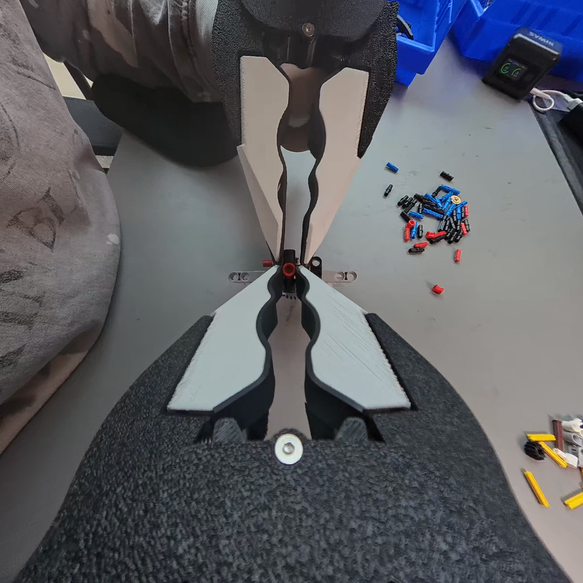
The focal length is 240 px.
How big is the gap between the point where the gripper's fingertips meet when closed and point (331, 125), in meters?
0.079

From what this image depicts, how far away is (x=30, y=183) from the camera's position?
0.488 feet

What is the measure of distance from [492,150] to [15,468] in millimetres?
594

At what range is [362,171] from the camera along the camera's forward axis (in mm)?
299

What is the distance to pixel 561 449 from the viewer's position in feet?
0.680

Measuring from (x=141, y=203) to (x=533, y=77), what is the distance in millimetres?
585

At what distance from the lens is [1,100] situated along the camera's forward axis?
0.133 meters

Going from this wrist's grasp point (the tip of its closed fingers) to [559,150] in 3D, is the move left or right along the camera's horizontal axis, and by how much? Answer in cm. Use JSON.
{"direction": "right", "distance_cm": 40.5}

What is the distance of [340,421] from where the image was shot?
7.0cm

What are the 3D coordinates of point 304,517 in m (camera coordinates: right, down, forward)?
(0.002, 0.039, 0.043)

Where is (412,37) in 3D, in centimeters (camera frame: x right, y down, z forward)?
(19.6, -41.1, 39.6)

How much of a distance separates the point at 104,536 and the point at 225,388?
33 millimetres

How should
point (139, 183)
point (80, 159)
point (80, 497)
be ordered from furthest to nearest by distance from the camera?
point (139, 183), point (80, 159), point (80, 497)

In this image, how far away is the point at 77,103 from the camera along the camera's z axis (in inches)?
13.59

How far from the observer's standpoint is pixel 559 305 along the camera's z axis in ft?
0.875

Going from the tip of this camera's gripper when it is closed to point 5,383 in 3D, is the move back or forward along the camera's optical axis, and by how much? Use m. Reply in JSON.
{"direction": "back", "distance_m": 0.020}

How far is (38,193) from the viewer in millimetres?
154

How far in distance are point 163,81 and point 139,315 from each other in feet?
0.829

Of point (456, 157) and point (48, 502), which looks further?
point (456, 157)

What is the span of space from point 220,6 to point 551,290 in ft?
1.257

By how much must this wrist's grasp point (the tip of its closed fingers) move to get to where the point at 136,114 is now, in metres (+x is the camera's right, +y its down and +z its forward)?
(-0.165, -0.174, 0.107)

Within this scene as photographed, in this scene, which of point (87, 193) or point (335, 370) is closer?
point (335, 370)

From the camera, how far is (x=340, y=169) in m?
0.132

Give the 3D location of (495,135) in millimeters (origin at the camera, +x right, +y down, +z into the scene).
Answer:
(301, -230, 361)

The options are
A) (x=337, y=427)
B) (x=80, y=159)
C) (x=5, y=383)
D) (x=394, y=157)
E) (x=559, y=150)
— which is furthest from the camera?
(x=559, y=150)

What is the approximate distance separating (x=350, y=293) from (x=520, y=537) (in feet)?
0.656

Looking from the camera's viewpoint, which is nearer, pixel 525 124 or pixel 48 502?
pixel 48 502
